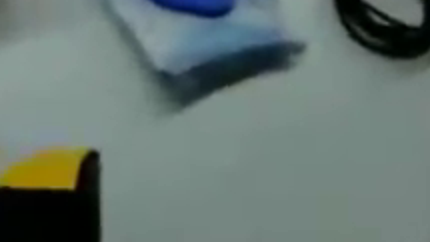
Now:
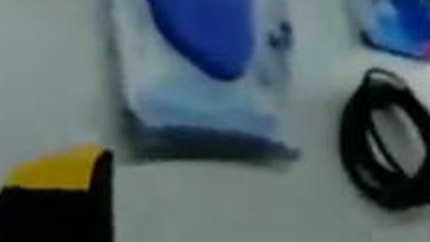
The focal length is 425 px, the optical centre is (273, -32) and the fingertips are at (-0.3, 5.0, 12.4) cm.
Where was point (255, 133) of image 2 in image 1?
[264, 43]
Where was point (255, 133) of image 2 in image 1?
[263, 43]
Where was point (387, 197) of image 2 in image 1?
[395, 48]
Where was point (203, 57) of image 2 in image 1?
[197, 6]
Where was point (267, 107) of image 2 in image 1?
[264, 20]
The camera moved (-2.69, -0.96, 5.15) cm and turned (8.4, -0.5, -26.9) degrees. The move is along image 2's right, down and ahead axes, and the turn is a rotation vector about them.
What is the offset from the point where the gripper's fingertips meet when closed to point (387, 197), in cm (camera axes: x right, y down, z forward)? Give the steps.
Match in image 1: (395, 48)
Lens distortion: too large to triangulate
Depth ~ 25.9 cm
Right of the camera ~ 8.0 cm
Down from the camera ~ 16.0 cm
From the fingertips = (right, down, depth) - fingertips = (8.0, 16.0, 25.9) - (-0.3, 5.0, 12.4) = (8.3, 11.0, 13.5) cm
Would the fingertips close on that exact spot? no
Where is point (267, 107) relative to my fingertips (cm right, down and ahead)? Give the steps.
Match in image 1: (264, 20)
Lens distortion: small
Corrected for the turn = (264, 20) rotated by (-8.4, 0.5, 26.9) degrees = (230, 73)
Parallax in x = 230 - 267 = -37 px
Pixels from centre = 230 - 273 = -43 px
Depth = (focal length * move right - pixels from centre * move ahead) / parallax = (425 * (-2.69) - (-43) * 5.15) / (-37) = (-1143.25 - (-221.45)) / (-37) = -921.8 / (-37) = 24.9 cm
Right of the camera ~ -0.4 cm
Down from the camera ~ 8.4 cm
From the fingertips = (right, down, depth) - fingertips = (-0.4, 8.4, 24.9) - (-0.3, 5.0, 12.4) = (-0.1, 3.4, 12.5) cm
Would the fingertips close on that exact spot? no
